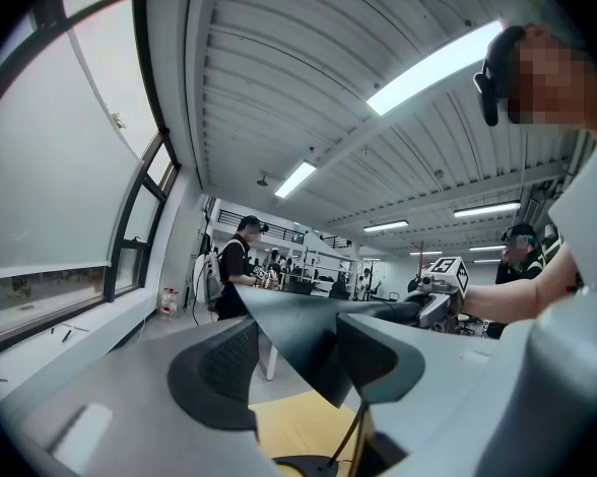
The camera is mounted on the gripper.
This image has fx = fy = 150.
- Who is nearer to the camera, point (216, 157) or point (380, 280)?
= point (216, 157)
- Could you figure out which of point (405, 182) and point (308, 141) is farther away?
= point (405, 182)
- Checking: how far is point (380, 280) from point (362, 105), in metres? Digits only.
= 5.50
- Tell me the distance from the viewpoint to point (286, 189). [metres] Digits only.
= 2.62
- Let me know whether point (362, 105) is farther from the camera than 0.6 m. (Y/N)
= Y
